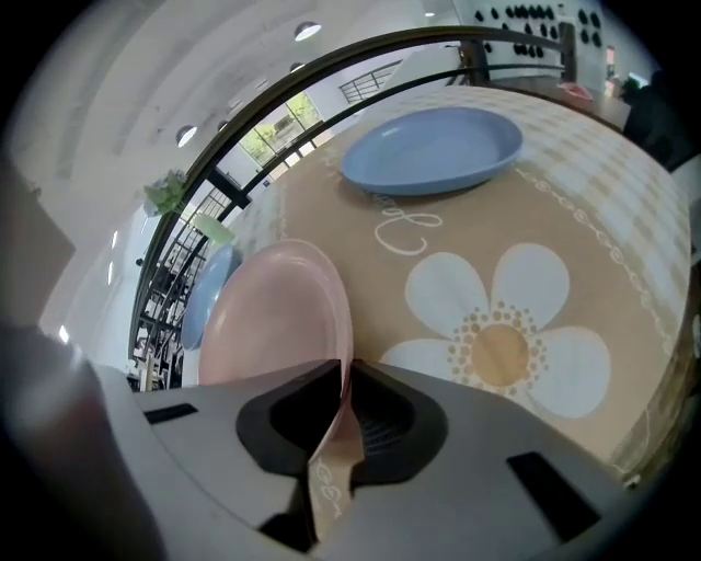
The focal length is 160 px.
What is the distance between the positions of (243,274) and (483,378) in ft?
0.897

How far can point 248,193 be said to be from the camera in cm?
61.4

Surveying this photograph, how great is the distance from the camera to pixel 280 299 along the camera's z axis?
7.26 inches

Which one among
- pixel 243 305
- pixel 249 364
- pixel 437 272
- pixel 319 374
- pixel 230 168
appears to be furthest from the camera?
pixel 230 168

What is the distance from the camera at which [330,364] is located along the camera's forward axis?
98 millimetres

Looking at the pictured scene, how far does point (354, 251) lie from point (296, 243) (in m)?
0.063

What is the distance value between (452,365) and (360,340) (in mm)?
72

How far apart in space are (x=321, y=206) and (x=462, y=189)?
20.4cm

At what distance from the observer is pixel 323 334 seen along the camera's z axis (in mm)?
147

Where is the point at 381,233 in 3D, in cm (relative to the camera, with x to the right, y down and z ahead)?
(3.5, -4.7, 17.2)

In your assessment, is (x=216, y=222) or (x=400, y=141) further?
(x=216, y=222)

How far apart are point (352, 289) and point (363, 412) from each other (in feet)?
0.335

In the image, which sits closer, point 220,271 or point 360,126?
point 220,271

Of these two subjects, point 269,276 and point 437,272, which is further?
point 269,276

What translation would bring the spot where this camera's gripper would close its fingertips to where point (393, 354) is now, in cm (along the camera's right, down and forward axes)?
(4.0, 0.4, 0.9)

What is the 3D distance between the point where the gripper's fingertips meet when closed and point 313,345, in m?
0.051

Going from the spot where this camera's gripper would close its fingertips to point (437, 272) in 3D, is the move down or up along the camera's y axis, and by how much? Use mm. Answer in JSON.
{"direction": "up", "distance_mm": 58}

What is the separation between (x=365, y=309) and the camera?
0.143 m

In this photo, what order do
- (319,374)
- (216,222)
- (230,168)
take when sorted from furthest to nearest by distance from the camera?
(230,168), (216,222), (319,374)

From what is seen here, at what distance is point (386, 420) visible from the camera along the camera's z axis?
68mm

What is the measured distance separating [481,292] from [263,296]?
0.228 meters

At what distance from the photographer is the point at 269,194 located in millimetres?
455

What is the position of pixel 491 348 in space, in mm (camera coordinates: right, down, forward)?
(94, 47, 85)

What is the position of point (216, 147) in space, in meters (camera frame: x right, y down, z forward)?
(-0.491, -0.485, 0.416)

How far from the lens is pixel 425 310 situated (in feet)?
0.390

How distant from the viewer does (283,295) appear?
0.184 meters

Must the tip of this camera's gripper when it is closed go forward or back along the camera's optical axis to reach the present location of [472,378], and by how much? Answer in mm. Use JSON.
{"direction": "back", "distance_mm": 23}
